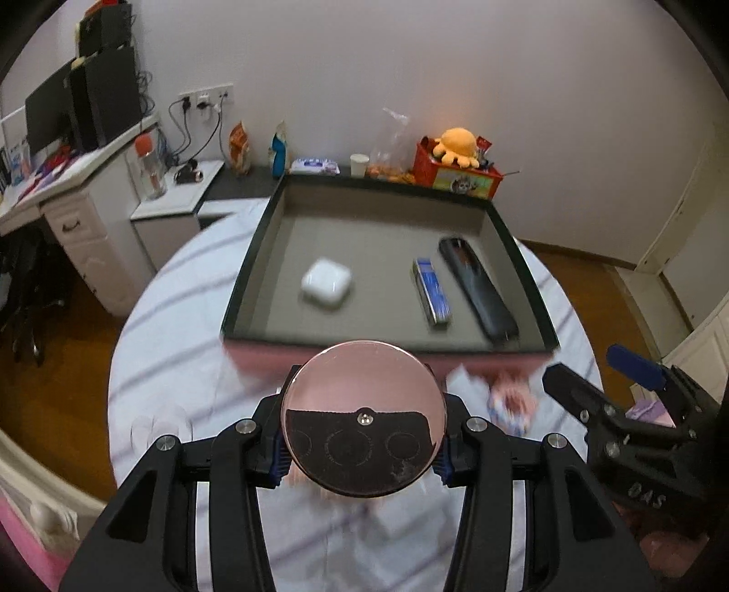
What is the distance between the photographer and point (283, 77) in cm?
78.5

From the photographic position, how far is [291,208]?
351 millimetres

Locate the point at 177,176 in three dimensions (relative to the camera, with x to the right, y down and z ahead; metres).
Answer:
(-0.705, -0.482, 0.860)

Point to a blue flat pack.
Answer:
(432, 292)

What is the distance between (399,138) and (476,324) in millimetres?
914

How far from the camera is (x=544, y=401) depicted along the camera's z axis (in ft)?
0.75

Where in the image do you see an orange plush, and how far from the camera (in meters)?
(456,144), 0.894 meters

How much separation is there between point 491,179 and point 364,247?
917 millimetres

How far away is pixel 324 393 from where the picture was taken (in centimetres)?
8.0

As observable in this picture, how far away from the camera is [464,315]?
0.28 metres

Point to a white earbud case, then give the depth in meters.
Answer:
(326, 283), 0.263 meters

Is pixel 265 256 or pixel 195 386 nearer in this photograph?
pixel 195 386

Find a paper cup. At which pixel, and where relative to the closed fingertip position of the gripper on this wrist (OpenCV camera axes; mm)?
(359, 164), offset (6, -565, 886)

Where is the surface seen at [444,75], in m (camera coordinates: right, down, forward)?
(0.340, -0.876, 0.802)

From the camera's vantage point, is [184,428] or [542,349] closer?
[184,428]

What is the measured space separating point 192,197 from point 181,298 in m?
0.80

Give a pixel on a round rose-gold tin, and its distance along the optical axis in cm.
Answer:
(362, 419), 7.4 cm

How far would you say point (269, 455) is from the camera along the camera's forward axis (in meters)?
0.07

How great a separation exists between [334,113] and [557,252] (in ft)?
5.72

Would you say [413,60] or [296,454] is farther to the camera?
[413,60]

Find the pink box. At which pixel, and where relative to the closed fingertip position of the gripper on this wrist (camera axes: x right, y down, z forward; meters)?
(255,255), offset (-0.094, -0.075, 0.115)

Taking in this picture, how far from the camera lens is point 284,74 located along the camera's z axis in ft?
2.55

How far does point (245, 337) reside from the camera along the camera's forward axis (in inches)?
7.31
